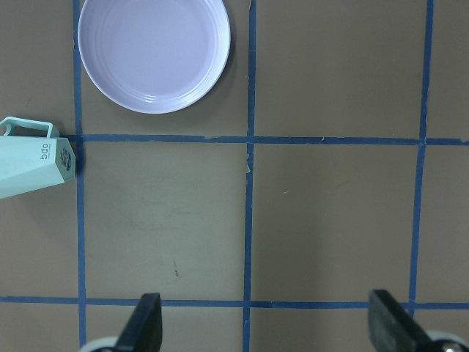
[request] Tell me if the fingertips are on the left or right side of the cup as seen in the image.
Options: left | right
[reply] right
[request] On which side of the plate at (154, 51) does the gripper appear in the picture, right or left?
Options: right | left
[reply] right
[request] Up or down: where is the cup in the image relative to the plate at (154, 51)?
Options: up | down
[reply] down
[request] Looking at this image, if the gripper moves 30 inches forward, will the fingertips travel beyond the cup?
Options: No | Yes
[reply] Yes
